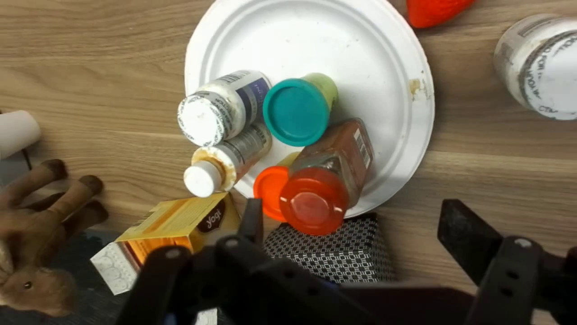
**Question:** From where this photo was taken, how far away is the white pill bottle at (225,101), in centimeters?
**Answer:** Somewhere near 23.9 centimeters.

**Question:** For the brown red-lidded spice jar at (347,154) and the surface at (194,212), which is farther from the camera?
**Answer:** The surface at (194,212) is further.

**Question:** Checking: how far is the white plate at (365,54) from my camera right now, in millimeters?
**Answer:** About 256 millimeters from the camera.

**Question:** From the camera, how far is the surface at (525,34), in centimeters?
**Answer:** Around 18.0 centimeters.

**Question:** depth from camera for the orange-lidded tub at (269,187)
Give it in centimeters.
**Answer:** Looks like 28.2 centimeters.

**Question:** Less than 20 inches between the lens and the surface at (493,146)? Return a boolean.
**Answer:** True

